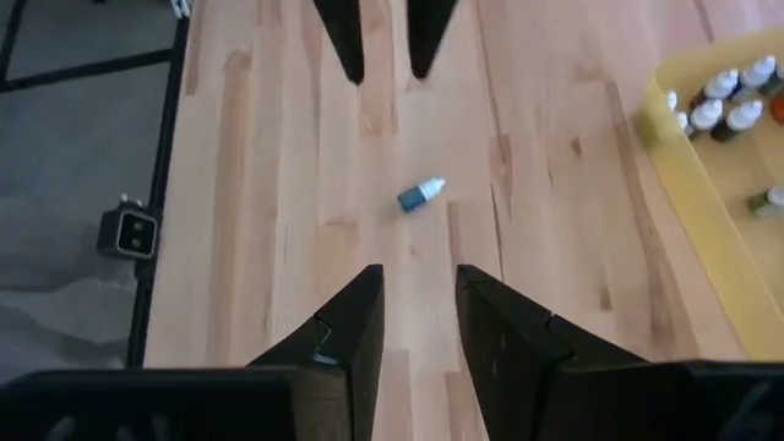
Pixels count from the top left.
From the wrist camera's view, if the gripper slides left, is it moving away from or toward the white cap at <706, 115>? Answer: Away from
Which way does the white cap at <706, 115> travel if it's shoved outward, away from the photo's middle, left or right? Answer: Right
